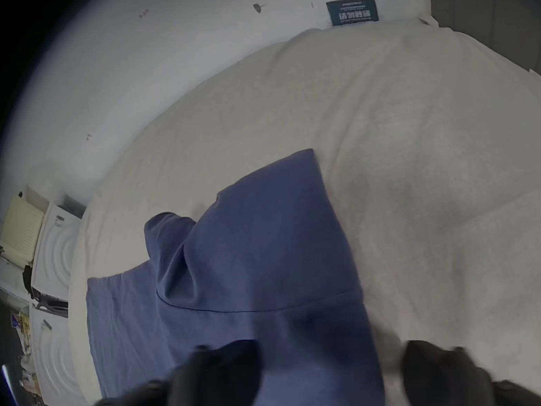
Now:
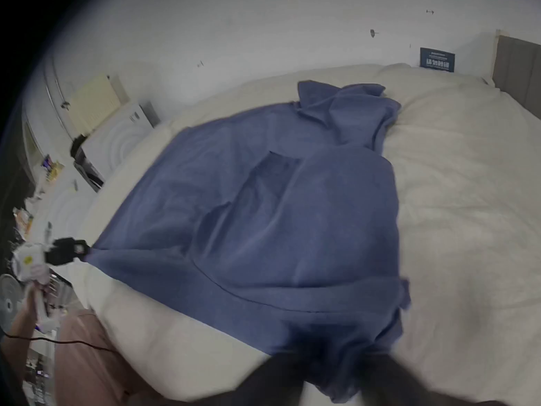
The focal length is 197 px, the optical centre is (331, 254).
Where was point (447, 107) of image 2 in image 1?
[419, 113]
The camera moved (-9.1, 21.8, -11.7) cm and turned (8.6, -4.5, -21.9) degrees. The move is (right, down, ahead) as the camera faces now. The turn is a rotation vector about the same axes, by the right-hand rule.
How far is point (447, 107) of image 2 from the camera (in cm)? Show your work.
Same point in image 1: (419, 113)
Lens distortion: too large to triangulate
Depth by eye ≈ 27.0 cm
